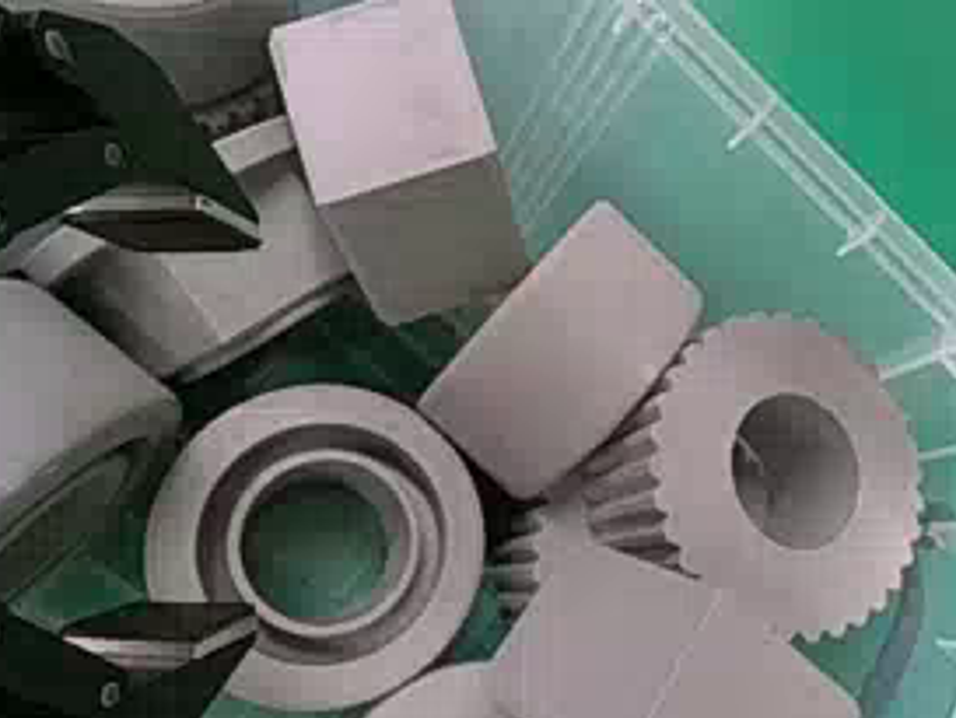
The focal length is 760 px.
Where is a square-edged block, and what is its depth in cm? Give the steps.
Position in the image: (397, 148)
Opposite edges: (308, 184), (486, 132)
Size in the image = √((486 - 308)² + (184 - 132)²) = 185 px
Actual size ≈ 4.8 cm
Depth = focal length · actual size / size in the image = 760 · 4.8 / 185 = 19.7 cm
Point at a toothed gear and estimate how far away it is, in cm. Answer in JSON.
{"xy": [768, 404], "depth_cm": 25.8}
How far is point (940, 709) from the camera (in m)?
0.20
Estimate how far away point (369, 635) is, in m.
0.23
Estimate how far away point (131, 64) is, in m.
0.12
